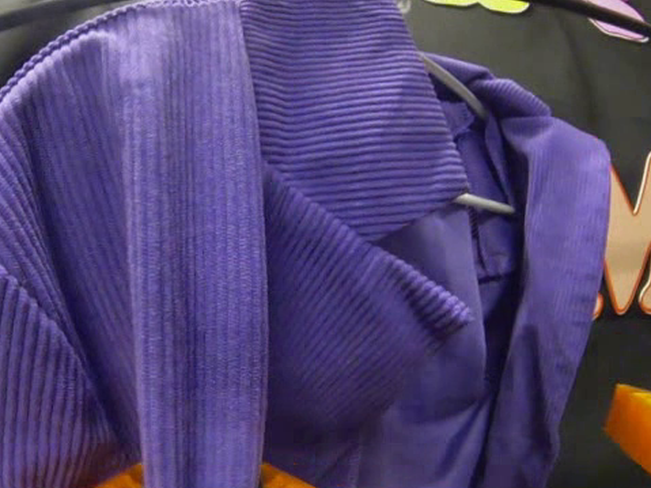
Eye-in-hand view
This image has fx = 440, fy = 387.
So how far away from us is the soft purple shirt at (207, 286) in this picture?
0.104 meters.
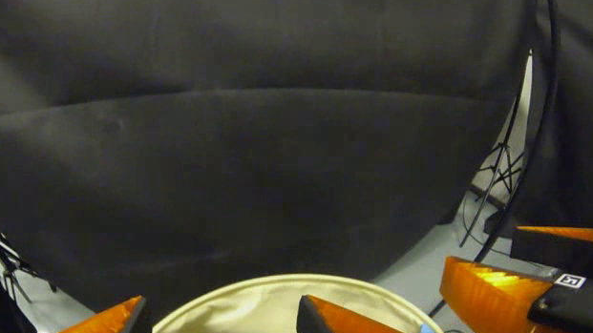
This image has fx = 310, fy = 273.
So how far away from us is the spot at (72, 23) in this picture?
0.300 meters.
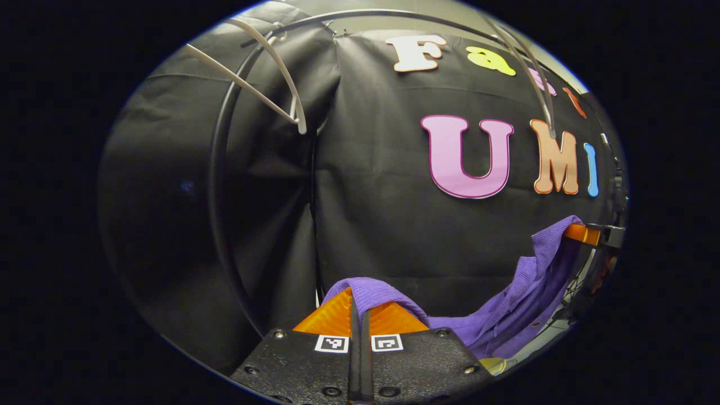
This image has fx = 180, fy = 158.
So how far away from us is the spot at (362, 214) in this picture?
0.509 meters.
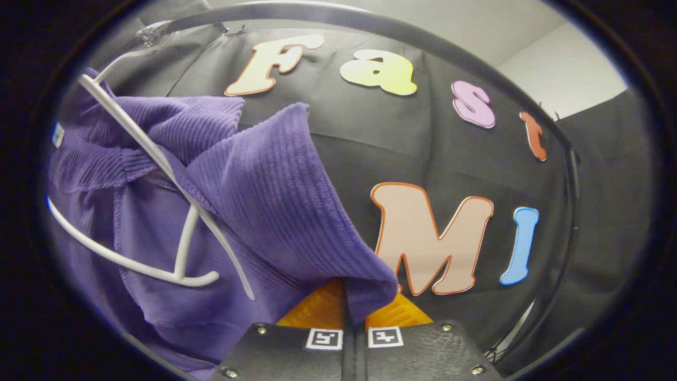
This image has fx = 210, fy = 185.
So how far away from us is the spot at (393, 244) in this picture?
0.371 meters.
